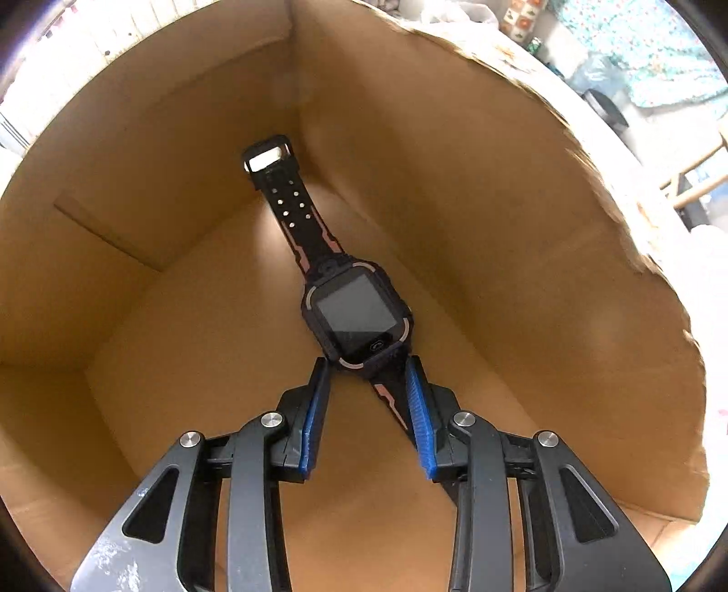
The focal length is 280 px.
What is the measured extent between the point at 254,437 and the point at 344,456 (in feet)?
0.196

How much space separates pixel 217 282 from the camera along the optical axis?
121 mm

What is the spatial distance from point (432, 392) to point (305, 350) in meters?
0.058

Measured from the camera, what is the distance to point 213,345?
0.115 meters

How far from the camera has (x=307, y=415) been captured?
81 millimetres

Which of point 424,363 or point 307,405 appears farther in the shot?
point 424,363

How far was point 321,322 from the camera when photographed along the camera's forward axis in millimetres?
113

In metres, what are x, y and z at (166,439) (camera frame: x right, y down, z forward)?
(-0.104, 0.071, 0.101)

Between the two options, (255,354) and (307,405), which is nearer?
(307,405)

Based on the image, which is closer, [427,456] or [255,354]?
[427,456]

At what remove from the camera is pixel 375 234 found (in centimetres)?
13.3

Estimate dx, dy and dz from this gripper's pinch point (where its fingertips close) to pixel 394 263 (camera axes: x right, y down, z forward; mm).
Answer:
(10, -54, 4)

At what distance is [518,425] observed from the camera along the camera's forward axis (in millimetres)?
116

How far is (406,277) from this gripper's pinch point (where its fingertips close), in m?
0.050

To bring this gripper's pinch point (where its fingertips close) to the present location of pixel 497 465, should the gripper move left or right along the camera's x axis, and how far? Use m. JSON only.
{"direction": "right", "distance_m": 0.030}

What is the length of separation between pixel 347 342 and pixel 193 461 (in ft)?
0.244

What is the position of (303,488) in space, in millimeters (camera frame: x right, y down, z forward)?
(-32, 88, 107)

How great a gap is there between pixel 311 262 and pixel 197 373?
0.077 meters

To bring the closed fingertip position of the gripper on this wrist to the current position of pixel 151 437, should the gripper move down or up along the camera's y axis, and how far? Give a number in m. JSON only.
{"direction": "down", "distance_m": 0.036}

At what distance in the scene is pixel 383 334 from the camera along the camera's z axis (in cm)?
11.2

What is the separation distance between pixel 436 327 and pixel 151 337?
0.477ft

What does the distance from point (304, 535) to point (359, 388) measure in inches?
3.40

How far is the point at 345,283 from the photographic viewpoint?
4.49 inches

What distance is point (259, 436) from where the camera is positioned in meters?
0.067

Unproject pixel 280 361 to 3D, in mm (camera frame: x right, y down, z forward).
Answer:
(-40, 27, 118)
